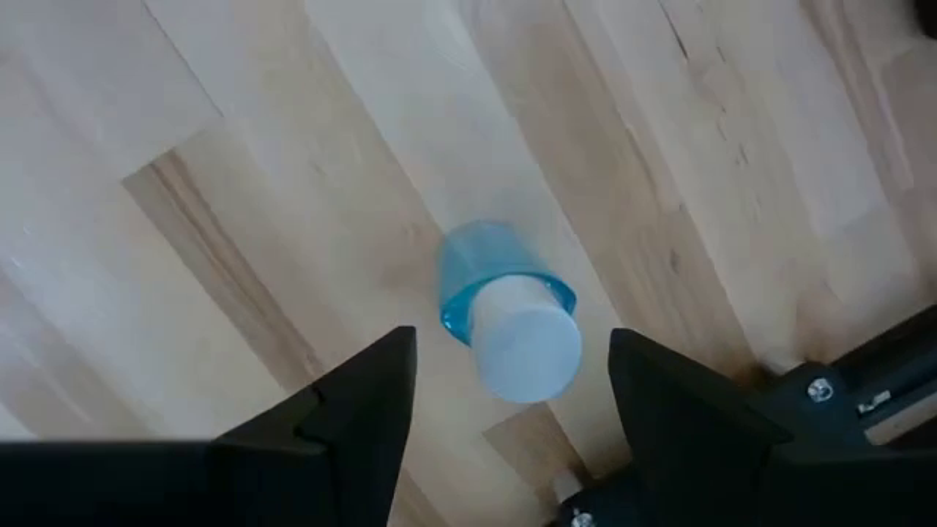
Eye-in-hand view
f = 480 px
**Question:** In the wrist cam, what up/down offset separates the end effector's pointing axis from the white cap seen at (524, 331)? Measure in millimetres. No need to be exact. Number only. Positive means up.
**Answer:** 7

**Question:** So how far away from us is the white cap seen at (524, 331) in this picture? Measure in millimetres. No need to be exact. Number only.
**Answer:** 100

